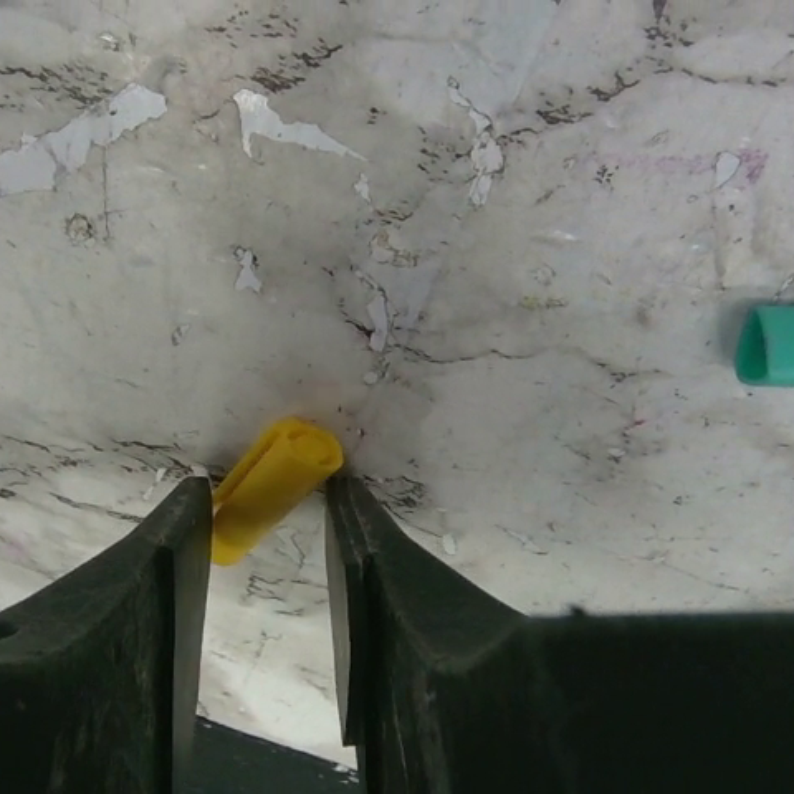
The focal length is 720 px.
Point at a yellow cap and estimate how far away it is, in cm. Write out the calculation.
Position in the image: (291, 459)
Endpoints: (240, 461), (287, 513)
Apparent span = √((287 − 240)² + (513 − 461)²) = 70 px
Actual span ≈ 1.4 cm
Depth = focal length × actual span ÷ apparent span = 720 × 1.4 ÷ 70 = 14.4 cm
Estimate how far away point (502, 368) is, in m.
0.126
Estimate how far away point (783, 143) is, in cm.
9.7
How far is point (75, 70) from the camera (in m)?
0.109
